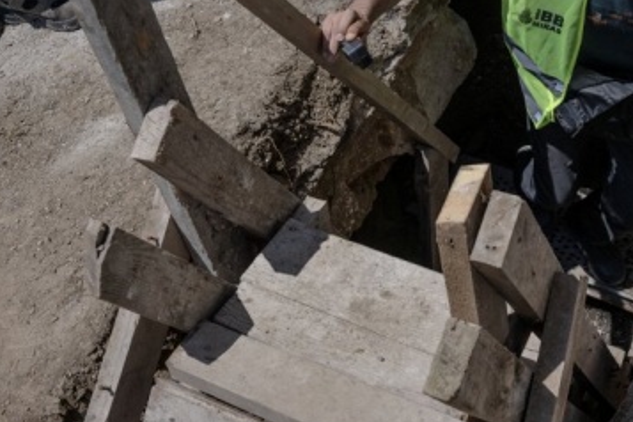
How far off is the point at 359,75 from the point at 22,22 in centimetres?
169

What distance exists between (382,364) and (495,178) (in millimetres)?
2500

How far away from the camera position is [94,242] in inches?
76.3

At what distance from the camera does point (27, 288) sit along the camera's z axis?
115 inches

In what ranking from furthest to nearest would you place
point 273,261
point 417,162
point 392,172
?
point 392,172 → point 417,162 → point 273,261

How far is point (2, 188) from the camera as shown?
3249 millimetres

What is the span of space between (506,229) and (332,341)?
1.89 ft

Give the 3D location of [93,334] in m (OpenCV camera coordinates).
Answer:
(-0.63, 0.35, 2.76)

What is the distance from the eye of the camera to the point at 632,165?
3.40m

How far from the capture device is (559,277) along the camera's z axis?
213cm

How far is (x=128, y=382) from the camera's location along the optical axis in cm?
249

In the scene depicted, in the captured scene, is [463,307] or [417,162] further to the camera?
[417,162]

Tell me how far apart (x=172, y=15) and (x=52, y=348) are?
1.40 metres

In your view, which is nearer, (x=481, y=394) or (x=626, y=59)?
(x=481, y=394)

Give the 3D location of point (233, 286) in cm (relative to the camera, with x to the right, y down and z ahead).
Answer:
(-20, 18, 234)

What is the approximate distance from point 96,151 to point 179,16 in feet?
2.12

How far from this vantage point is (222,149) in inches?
86.6

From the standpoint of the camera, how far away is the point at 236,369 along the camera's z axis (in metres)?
2.21

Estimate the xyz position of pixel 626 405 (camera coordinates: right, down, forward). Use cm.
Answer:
(81, 51, 241)

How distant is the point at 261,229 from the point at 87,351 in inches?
26.6

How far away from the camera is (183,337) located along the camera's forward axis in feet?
8.11

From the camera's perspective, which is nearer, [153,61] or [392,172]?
[153,61]

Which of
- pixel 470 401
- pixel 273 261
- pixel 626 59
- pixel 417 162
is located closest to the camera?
pixel 470 401
